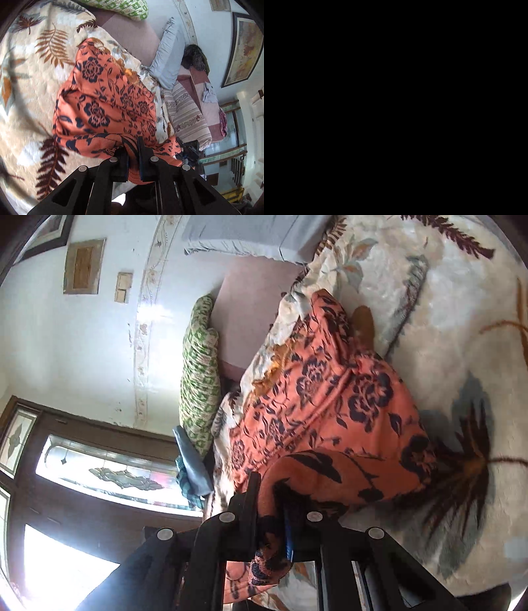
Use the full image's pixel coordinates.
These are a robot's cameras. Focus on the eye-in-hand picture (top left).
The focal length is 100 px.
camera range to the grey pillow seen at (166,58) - 58.6cm
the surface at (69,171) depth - 14.0cm
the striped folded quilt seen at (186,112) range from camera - 83.3cm
